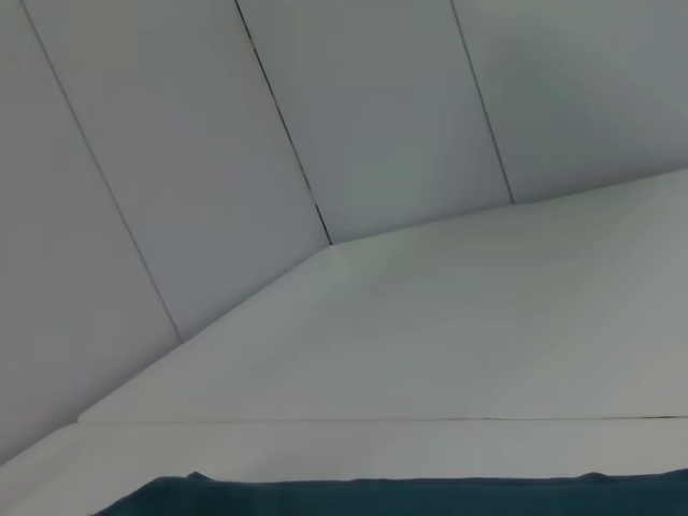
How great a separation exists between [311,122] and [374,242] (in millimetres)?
255

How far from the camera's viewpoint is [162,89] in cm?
106.2

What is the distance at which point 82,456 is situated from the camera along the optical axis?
711 mm

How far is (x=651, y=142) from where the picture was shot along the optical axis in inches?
34.64

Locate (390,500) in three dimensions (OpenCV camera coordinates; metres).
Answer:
(0.025, 0.151, 0.412)

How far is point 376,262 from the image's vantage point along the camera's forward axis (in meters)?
1.026

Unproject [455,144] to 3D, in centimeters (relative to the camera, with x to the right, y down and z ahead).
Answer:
(16.9, -18.7, 105.1)

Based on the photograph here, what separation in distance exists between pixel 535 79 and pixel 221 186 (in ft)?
1.757

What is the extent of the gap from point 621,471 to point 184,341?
0.784 metres

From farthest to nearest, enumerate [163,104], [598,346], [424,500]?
[163,104]
[598,346]
[424,500]

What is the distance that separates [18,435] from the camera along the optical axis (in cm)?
83.3

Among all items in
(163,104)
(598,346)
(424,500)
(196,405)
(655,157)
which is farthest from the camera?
(163,104)

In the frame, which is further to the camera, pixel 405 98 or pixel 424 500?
pixel 405 98

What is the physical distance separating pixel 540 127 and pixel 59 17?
2.352 ft

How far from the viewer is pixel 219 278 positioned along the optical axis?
42.90 inches

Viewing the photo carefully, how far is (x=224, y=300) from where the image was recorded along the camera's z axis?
1091 millimetres

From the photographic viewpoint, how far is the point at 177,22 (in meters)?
1.105

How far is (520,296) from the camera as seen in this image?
662 millimetres

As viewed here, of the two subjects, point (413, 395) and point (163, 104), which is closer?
point (413, 395)

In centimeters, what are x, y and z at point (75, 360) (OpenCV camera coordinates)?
(-37.5, 13.7, 89.7)

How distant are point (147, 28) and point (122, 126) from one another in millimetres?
181

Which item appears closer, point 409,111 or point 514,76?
point 514,76

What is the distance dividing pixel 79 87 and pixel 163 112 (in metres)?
0.137
